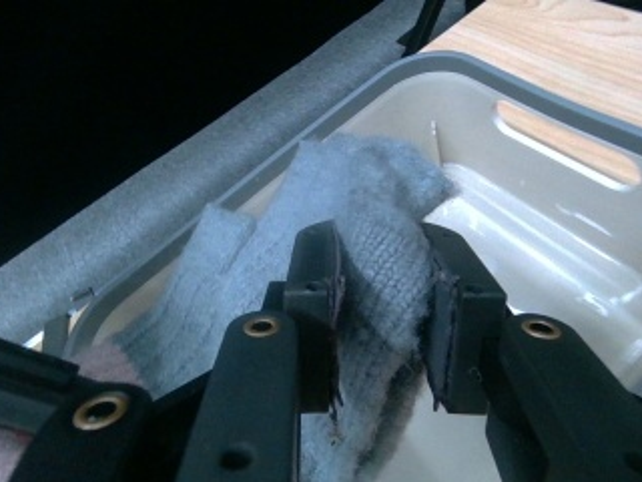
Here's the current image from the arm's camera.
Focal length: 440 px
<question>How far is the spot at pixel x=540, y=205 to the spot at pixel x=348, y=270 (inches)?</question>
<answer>8.3</answer>
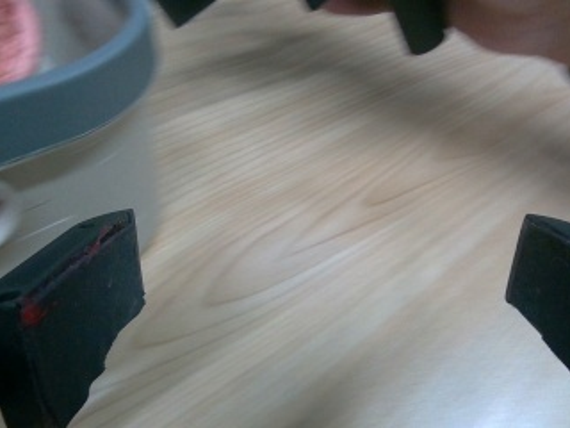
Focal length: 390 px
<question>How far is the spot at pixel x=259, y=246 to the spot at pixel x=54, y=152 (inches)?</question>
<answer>3.6</answer>
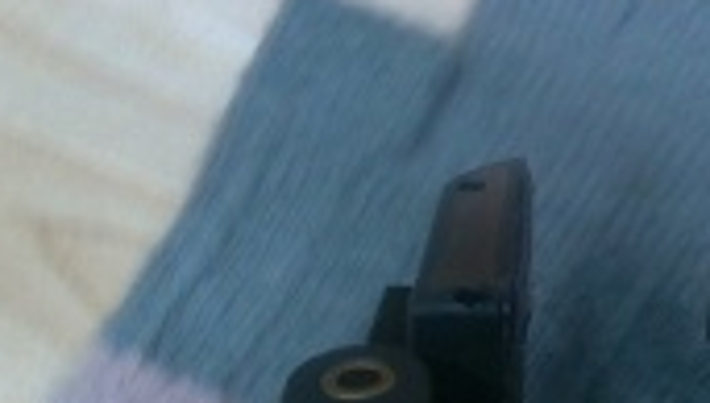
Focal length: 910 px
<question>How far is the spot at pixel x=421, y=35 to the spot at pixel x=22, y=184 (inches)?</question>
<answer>2.6</answer>
